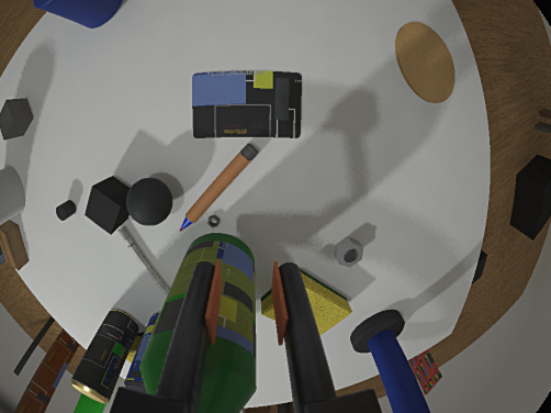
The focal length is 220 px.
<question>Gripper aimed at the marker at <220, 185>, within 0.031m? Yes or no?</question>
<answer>no</answer>
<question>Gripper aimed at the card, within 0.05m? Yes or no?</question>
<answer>no</answer>
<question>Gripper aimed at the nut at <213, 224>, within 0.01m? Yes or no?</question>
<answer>no</answer>
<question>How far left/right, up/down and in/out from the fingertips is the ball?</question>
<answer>left by 0.072m, up by 0.035m, forward by 0.037m</answer>
